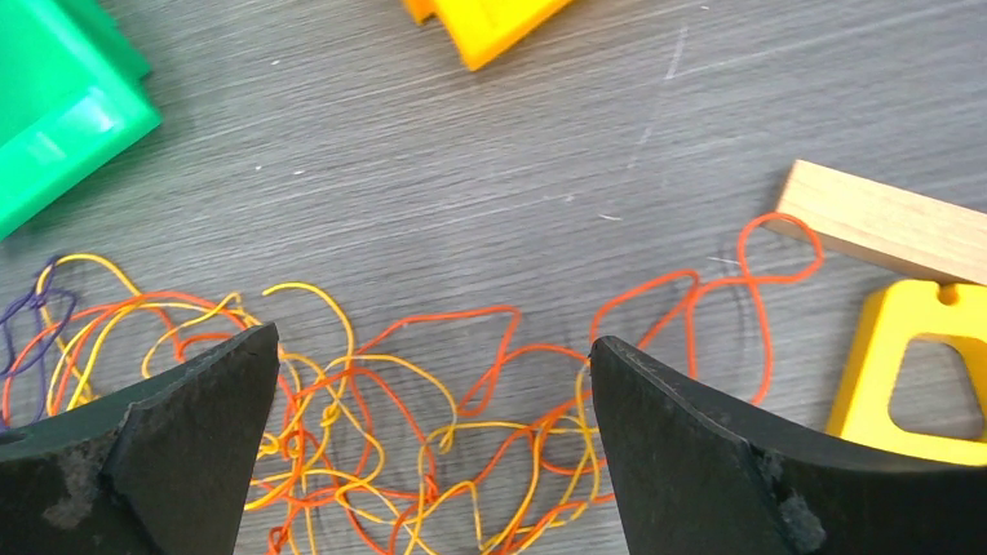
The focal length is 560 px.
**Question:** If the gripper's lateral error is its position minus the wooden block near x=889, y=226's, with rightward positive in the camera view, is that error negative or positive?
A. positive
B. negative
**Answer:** B

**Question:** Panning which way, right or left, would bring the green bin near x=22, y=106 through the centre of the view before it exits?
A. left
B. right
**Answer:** A

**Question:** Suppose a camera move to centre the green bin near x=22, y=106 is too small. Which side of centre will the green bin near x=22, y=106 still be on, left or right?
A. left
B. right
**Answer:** A

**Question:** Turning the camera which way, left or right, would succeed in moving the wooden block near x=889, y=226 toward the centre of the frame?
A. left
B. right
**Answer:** B

